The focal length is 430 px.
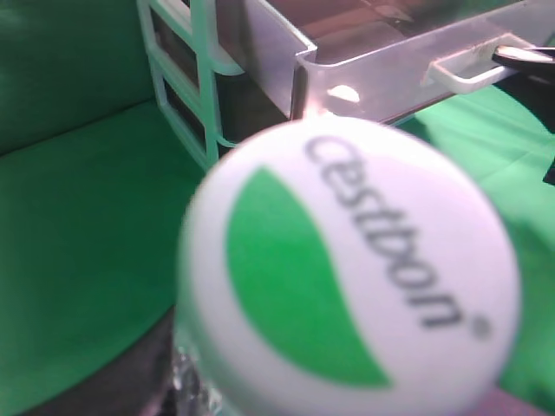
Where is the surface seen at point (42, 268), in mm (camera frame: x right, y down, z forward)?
(-261, 83, 477)

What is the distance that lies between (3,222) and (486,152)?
2.122 feet

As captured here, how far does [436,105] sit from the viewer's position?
0.694 m

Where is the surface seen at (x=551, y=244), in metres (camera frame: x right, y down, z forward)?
(0.332, 0.062, 0.521)

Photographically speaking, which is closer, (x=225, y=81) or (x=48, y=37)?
(x=225, y=81)

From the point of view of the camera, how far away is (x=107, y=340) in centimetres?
42.8

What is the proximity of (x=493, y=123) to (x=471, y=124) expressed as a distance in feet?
0.118

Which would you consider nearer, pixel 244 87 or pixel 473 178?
pixel 244 87

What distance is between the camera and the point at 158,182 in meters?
0.568

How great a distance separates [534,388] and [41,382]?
1.529 feet

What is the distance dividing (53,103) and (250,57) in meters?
0.342

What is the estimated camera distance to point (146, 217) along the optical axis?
53.0 cm

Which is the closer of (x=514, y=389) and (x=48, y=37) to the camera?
(x=514, y=389)

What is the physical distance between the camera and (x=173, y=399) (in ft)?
0.212

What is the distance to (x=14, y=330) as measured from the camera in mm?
430

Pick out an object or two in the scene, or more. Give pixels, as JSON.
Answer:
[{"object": "top drawer", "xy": [390, 39]}]

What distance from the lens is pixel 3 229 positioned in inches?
20.01

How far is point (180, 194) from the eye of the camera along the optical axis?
556 millimetres
